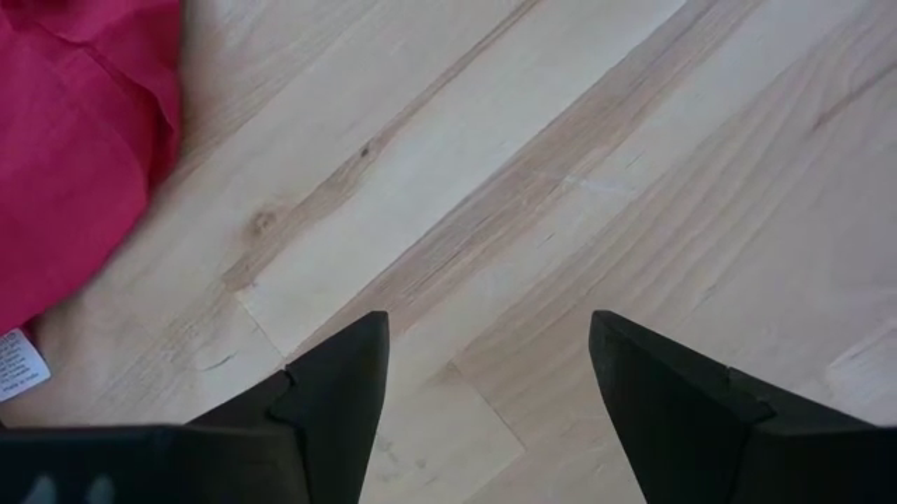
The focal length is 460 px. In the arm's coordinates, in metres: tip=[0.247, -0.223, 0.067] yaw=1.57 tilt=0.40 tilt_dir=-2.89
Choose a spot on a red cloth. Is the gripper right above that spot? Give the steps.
Red cloth: at (70, 140)
Going straight down, the gripper lands at: (497, 309)
Gap right in the image ≈ -0.191 m
Gap up in the image ≈ 0.076 m
Image right, in the arm's axes = (cos(yaw), sin(yaw)) = (cos(1.57), sin(1.57)) = (0.001, 1.000)
Image up, in the arm's axes = (-sin(yaw), cos(yaw)) = (-1.000, 0.001)
Move = gap right × image right + gap up × image up = -0.191 × (0.001, 1.000) + 0.076 × (-1.000, 0.001) = (-0.076, -0.191) m
New position = tip + move = (0.247, -0.223) + (-0.076, -0.191) = (0.171, -0.414) m
Length of the move = √((-0.076)² + (-0.191)²) = 0.206 m
Lined up (within 0.02 m)? 0.206 ≥ 0.02, so no
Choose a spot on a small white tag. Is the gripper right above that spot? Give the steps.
Small white tag: at (17, 367)
Going straight down, the gripper lands at: (497, 309)
Gap right in the image ≈ -0.227 m
Gap up in the image ≈ -0.029 m
Image right, in the arm's axes = (cos(yaw), sin(yaw)) = (cos(1.57), sin(1.57)) = (0.001, 1.000)
Image up, in the arm's axes = (-sin(yaw), cos(yaw)) = (-1.000, 0.001)
Move = gap right × image right + gap up × image up = -0.227 × (0.001, 1.000) + (-0.029) × (-1.000, 0.001) = (0.029, -0.227) m
New position = tip + move = (0.247, -0.223) + (0.029, -0.227) = (0.276, -0.450) m
Length of the move = √(0.029² + (-0.227)²) = 0.229 m
Lined up (within 0.02 m)? 0.229 ≥ 0.02, so no
